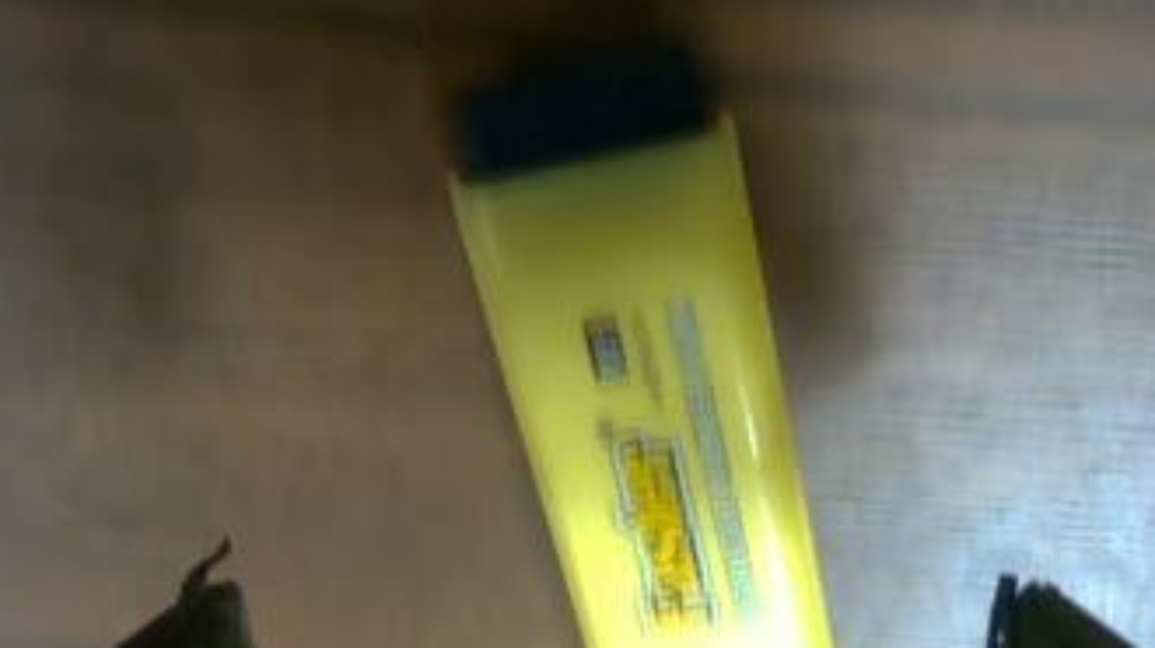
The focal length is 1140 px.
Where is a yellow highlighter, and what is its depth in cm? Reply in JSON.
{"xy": [596, 183], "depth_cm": 9.5}
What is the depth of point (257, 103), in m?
0.111
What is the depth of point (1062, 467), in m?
0.121
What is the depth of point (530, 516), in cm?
12.4
